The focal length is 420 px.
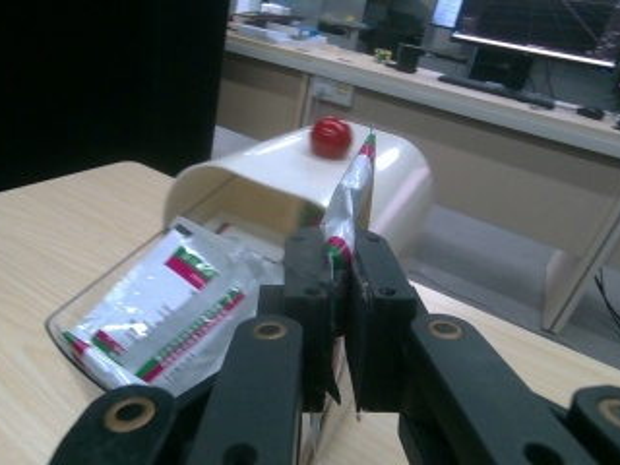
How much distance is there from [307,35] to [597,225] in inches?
54.90

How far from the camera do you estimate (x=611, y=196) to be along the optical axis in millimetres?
1310

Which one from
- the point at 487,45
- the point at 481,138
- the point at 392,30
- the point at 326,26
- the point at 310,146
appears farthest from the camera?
the point at 326,26

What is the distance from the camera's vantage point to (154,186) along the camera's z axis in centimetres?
63.6

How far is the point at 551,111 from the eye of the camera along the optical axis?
1.401 m

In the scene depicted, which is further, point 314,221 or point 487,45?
point 487,45

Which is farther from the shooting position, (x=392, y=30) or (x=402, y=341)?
(x=392, y=30)

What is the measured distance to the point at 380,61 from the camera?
172.6cm

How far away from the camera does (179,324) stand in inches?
6.88

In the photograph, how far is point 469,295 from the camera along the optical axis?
1638 mm

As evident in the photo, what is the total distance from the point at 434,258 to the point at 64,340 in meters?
1.798

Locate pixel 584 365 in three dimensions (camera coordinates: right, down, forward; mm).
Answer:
(293, 142, 460)

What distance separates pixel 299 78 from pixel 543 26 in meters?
0.922

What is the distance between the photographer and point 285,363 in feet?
0.204

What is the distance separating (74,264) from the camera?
444 millimetres

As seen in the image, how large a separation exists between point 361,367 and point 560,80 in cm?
247.9

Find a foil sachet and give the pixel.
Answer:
[349,208]

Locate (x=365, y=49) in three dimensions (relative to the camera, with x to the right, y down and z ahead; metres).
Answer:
(0.266, -0.889, 2.052)
